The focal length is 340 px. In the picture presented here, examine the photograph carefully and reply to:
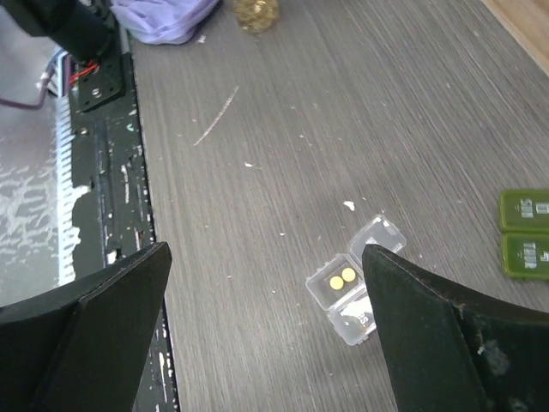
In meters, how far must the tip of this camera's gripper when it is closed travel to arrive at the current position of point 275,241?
0.147

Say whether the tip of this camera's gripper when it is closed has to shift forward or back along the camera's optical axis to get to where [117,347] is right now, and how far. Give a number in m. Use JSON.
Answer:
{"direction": "back", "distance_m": 0.048}

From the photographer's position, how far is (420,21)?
12.13 inches

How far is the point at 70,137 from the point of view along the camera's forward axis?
43.2 cm

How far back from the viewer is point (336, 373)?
0.249 metres

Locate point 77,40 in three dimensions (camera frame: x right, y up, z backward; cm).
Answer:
(-24.0, 21.1, -41.5)

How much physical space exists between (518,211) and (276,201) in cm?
18.0

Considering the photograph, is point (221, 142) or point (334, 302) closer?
point (334, 302)

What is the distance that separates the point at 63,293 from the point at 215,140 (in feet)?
0.914

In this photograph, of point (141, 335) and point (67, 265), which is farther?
point (67, 265)

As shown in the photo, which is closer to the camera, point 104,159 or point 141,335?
point 141,335

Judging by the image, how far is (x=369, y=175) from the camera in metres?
0.284

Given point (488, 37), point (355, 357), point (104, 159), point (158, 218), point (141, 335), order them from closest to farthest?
point (141, 335), point (355, 357), point (488, 37), point (158, 218), point (104, 159)

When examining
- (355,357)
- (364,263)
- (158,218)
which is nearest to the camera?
(364,263)

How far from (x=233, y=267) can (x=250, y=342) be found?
66 millimetres

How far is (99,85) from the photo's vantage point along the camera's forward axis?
17.10 inches

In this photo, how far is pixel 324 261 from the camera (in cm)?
27.6

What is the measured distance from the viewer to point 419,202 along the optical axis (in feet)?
0.863

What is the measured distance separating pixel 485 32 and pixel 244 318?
12.52 inches

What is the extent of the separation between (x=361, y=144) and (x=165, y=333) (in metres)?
0.245

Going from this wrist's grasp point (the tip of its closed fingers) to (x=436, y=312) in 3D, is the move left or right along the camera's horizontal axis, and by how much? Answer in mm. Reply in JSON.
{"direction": "right", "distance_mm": 43}

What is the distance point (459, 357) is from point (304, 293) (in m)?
0.206

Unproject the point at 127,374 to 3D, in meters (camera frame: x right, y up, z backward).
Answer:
(-0.046, -0.054, -0.109)

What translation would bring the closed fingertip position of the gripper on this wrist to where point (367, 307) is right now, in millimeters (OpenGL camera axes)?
(70, -50, -84)

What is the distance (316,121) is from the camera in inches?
12.47

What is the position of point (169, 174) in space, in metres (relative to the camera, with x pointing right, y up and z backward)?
(-0.108, 0.038, -0.361)

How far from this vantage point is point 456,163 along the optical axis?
0.858 ft
